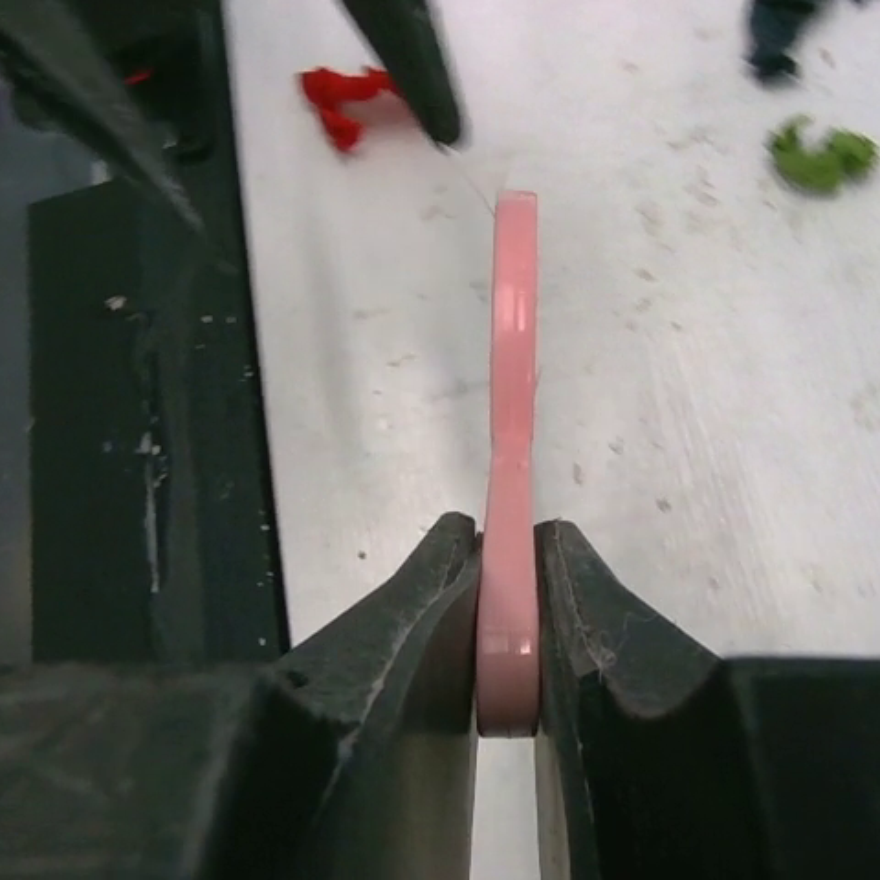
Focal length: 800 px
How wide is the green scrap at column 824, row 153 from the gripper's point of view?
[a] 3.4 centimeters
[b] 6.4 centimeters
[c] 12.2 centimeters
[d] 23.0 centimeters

[a]

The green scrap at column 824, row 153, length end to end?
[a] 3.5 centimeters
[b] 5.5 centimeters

[b]

